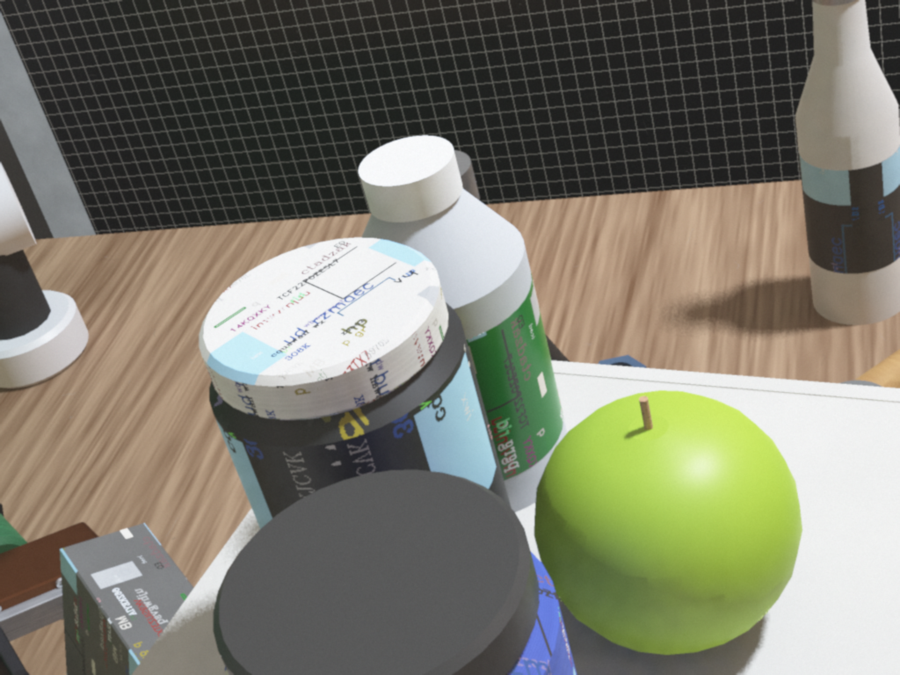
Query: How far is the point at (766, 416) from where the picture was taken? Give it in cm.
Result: 49.4 cm
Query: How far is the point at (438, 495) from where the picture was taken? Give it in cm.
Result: 32.8 cm
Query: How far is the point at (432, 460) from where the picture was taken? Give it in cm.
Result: 38.4 cm
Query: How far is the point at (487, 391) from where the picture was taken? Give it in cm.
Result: 45.4 cm
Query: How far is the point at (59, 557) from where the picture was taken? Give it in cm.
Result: 71.2 cm
